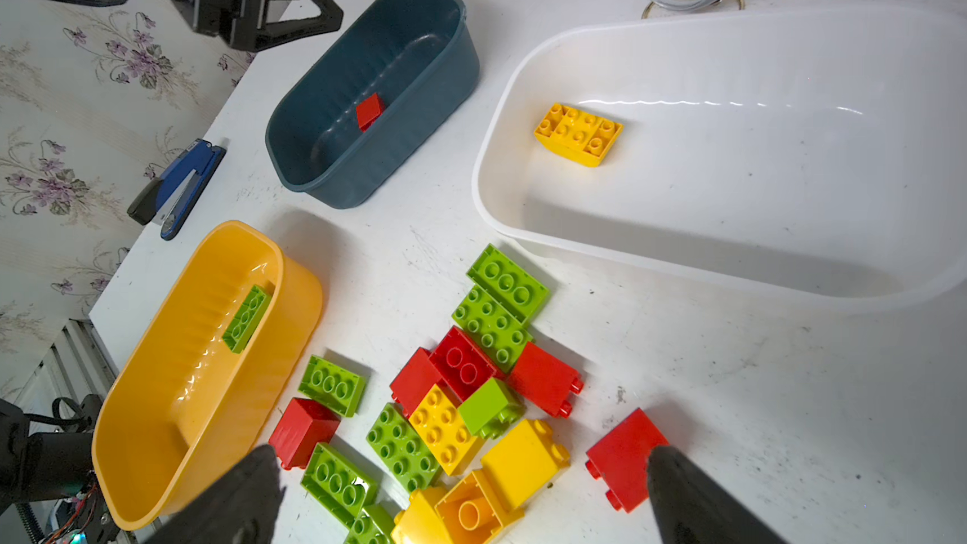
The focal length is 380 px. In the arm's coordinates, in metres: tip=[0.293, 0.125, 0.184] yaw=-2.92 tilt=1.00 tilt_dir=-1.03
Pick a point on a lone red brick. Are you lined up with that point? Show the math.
Lone red brick: at (619, 456)
Going straight down, the gripper lands at: (578, 454)
Offset right in the picture ≈ 0.027 m
Offset up in the picture ≈ -0.001 m
Picture right, in the arm's axes = (cos(yaw), sin(yaw)) = (cos(-2.92), sin(-2.92)) = (-0.976, -0.220)
Picture up, in the arm's axes = (-sin(yaw), cos(yaw)) = (0.220, -0.976)
Move = offset right · picture right + offset up · picture up = 0.027 · (-0.976, -0.220) + (-0.001) · (0.220, -0.976) = (-0.027, -0.005) m
New position = tip + move = (0.293, 0.125) + (-0.027, -0.005) = (0.266, 0.120) m
Distance to move = √((-0.027)² + (-0.005)²) = 0.027 m
Lined up (within 0.02 m)? 0.027 ≥ 0.02, so no
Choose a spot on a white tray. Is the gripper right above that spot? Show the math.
White tray: at (761, 194)
Going straight down, the gripper lands at: (578, 454)
Offset right in the picture ≈ 0.137 m
Offset up in the picture ≈ 0.140 m
Picture right, in the arm's axes = (cos(yaw), sin(yaw)) = (cos(-2.92), sin(-2.92)) = (-0.976, -0.220)
Picture up, in the arm's axes = (-sin(yaw), cos(yaw)) = (0.220, -0.976)
Move = offset right · picture right + offset up · picture up = 0.137 · (-0.976, -0.220) + 0.140 · (0.220, -0.976) = (-0.103, -0.167) m
New position = tip + move = (0.293, 0.125) + (-0.103, -0.167) = (0.190, -0.042) m
Distance to move = √((-0.103)² + (-0.167)²) = 0.196 m
Lined up (within 0.02 m)? 0.196 ≥ 0.02, so no
